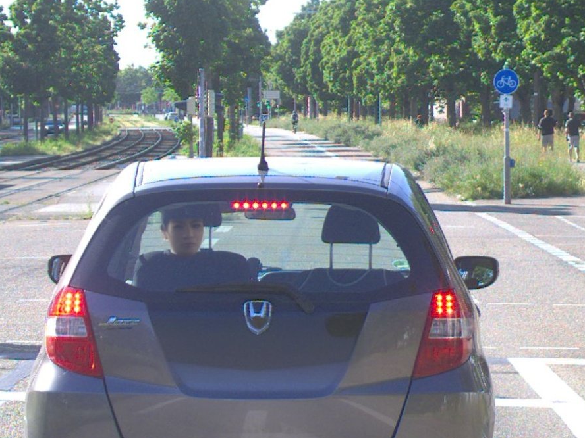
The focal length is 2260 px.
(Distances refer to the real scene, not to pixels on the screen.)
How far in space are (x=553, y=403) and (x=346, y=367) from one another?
22.1ft

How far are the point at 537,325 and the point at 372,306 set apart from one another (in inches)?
521

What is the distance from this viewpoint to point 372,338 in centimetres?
764

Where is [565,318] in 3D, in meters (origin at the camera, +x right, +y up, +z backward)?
(2.62, -0.95, -21.53)

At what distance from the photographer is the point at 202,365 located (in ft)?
25.4

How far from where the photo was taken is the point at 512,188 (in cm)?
5597

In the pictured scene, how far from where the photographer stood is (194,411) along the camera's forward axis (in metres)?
7.66

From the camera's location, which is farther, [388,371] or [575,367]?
[575,367]

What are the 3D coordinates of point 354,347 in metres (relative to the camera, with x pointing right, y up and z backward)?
(0.21, -0.44, -7.70)

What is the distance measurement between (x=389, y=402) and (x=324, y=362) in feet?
0.85

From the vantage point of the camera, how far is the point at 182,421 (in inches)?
301

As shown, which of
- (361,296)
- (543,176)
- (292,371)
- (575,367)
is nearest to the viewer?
(292,371)

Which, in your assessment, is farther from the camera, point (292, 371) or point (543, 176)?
point (543, 176)

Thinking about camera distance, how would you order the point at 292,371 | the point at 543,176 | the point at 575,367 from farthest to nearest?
the point at 543,176 > the point at 575,367 > the point at 292,371

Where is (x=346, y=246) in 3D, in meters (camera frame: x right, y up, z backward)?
(0.18, -0.09, -7.63)

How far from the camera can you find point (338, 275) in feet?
30.1

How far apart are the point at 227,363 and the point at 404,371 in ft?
1.97

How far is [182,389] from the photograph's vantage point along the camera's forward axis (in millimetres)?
7668

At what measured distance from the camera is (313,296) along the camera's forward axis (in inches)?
359

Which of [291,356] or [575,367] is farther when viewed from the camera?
[575,367]

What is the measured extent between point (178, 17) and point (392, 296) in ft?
198

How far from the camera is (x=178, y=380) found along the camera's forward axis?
7.65 meters

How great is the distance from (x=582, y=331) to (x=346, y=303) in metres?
11.2
